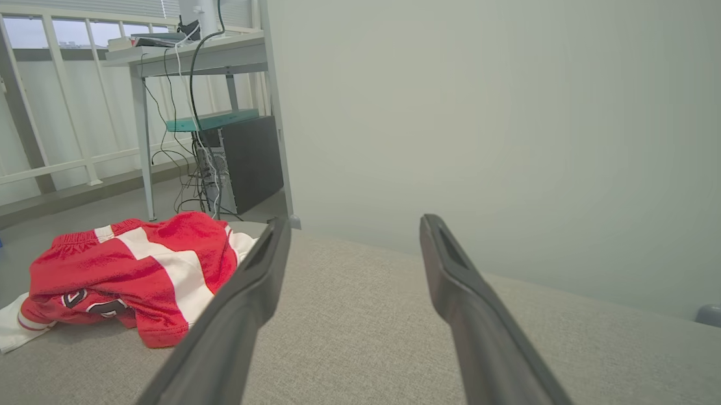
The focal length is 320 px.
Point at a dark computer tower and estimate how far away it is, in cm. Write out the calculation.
Pixel: (242, 143)
Opposite edges: (232, 124), (252, 207)
Span in the image = sqrt((252 - 232)^2 + (207 - 124)^2) = 85 px
Physical span: about 45.6 cm
Distance = focal length * physical span / span in the image = 320 * 45.6 / 85 = 171.7 cm
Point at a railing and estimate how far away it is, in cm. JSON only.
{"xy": [98, 16], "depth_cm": 195.4}
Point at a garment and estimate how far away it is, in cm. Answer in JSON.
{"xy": [135, 270], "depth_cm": 34.1}
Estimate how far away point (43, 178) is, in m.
1.847
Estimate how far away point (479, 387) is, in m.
0.063
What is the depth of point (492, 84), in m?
0.582
